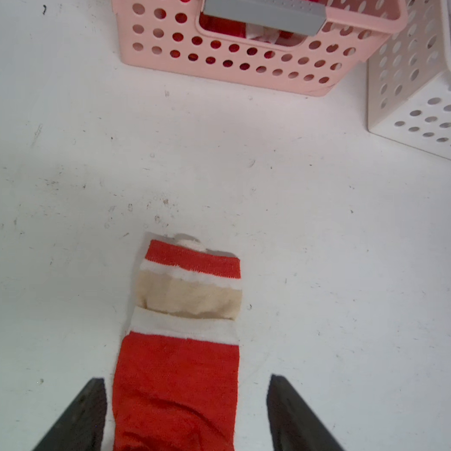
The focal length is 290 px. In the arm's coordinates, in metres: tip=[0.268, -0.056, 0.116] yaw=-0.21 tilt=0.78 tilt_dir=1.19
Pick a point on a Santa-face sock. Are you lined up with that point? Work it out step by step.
Santa-face sock: pixel (176, 359)
Going straight down, the gripper lands at: (163, 358)
Gap right in the picture ≈ 0.009 m
Gap up in the picture ≈ -0.001 m
Picture right, in the arm's axes = (cos(yaw), sin(yaw)) = (cos(-0.21), sin(-0.21)) = (0.978, -0.208)
Picture up, in the arm's axes = (-sin(yaw), cos(yaw)) = (0.208, 0.978)
Move = gap right × picture right + gap up × picture up = 0.009 × (0.978, -0.208) + (-0.001) × (0.208, 0.978) = (0.009, -0.003) m
New position = tip + move = (0.268, -0.056) + (0.009, -0.003) = (0.277, -0.059) m
Distance to move = √(0.009² + (-0.003)²) = 0.009 m
Lined up (within 0.02 m)? 0.009 < 0.02, so yes
